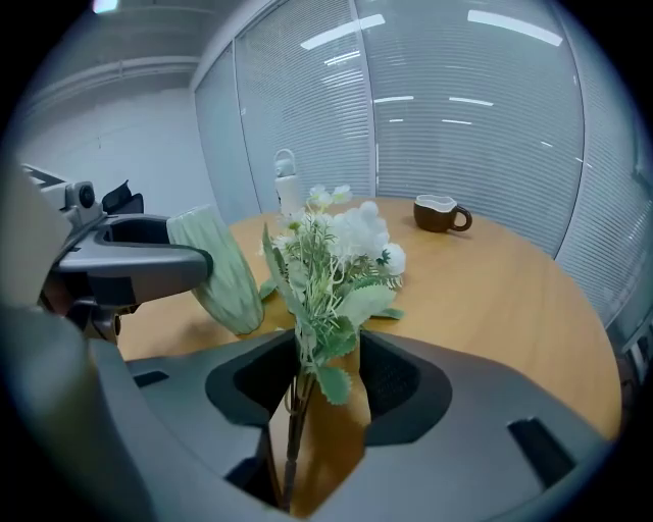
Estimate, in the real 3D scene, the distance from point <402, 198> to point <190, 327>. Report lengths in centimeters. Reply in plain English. From point <402, 198> to point <190, 327> it is 85.8 cm.
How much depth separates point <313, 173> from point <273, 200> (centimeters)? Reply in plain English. The depth of point <273, 200> minus the depth of point <313, 173> comes out to 30.9 cm.
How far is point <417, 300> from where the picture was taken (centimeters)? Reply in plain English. The z-distance from the camera to point <417, 300> is 15.7 cm.
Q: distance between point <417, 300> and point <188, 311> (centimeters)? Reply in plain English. The vector from point <417, 300> to point <188, 311> has a length of 30.5 cm.
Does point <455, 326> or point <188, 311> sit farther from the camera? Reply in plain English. Depth comparison of point <455, 326> and point <188, 311>: the farther is point <188, 311>.
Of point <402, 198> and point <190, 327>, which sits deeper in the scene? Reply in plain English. Of point <402, 198> and point <190, 327>, the one farther from the camera is point <402, 198>.
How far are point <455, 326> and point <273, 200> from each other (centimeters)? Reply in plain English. From point <455, 326> to point <273, 200> it is 132.3 cm.
